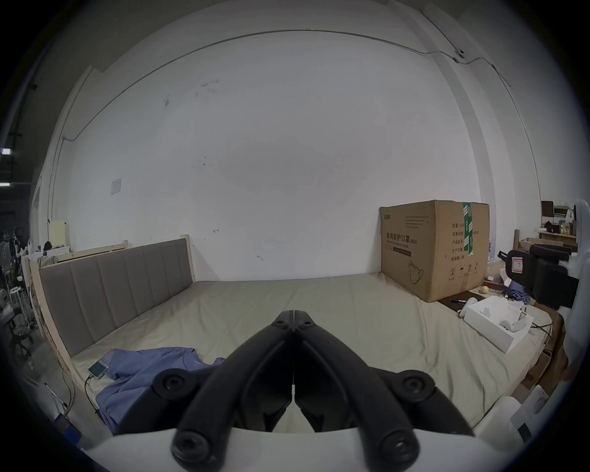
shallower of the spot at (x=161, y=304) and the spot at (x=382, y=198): the spot at (x=161, y=304)
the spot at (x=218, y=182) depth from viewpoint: 4.0 feet
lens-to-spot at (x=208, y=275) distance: 4.2 feet
